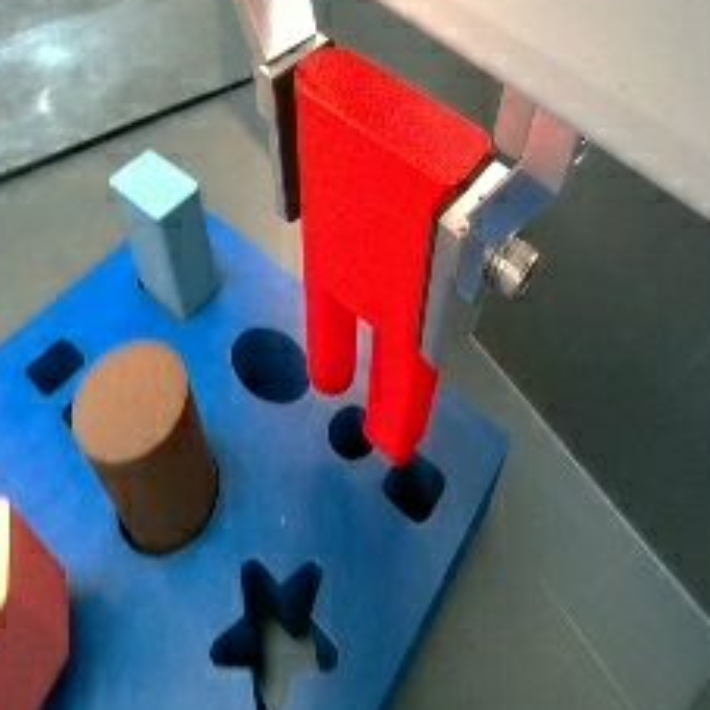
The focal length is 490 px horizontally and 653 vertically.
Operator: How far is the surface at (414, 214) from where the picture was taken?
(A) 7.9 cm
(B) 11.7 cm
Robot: B
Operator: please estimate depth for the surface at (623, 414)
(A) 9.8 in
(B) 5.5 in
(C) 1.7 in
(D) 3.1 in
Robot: A
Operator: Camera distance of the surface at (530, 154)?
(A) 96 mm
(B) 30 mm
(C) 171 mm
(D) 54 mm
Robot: A
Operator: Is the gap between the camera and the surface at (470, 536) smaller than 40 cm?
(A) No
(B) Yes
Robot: B
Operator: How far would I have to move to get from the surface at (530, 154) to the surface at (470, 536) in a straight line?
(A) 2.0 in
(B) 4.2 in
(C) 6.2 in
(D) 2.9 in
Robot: C
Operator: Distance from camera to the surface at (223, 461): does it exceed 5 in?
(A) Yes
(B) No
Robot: A
